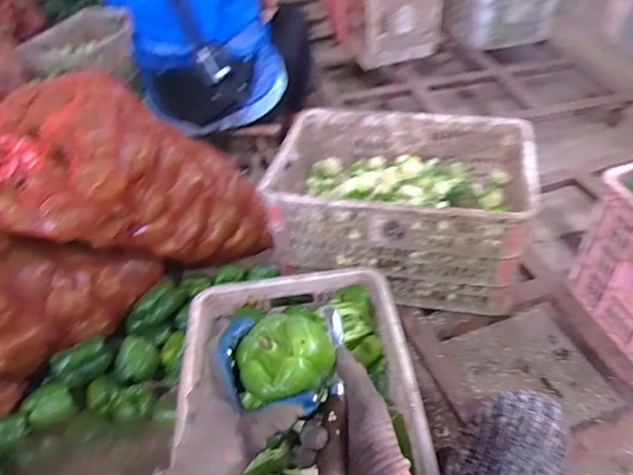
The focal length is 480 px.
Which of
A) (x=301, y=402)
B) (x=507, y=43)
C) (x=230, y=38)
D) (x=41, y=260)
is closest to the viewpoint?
(x=301, y=402)

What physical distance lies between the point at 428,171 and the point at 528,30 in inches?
50.24

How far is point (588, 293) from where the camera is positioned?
3.170ft

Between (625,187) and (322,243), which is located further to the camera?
(322,243)

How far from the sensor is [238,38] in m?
1.26

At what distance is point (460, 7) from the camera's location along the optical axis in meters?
1.97

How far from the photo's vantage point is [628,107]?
1.65 metres

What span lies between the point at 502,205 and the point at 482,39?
117.2cm

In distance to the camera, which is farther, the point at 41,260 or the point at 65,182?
the point at 41,260

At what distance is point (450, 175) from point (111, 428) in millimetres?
903

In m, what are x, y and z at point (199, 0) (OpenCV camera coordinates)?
(-0.283, -0.575, 1.234)

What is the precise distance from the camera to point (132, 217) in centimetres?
101.5

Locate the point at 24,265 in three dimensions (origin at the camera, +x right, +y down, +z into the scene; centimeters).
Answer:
(-52.7, 5.5, 90.2)

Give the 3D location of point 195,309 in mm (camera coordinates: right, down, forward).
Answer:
(-212, 129, 854)

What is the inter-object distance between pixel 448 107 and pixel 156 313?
1340 millimetres

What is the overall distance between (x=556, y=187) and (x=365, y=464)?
1178 mm

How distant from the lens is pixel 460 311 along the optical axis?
1.00m

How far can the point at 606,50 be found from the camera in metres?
2.24

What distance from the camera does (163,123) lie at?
3.599 ft

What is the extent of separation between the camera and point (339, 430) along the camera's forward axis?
0.42 meters

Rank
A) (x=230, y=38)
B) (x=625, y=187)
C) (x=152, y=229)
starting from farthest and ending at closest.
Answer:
(x=230, y=38)
(x=152, y=229)
(x=625, y=187)

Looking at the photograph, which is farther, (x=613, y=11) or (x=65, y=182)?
(x=613, y=11)

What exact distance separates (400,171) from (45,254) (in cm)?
73.0
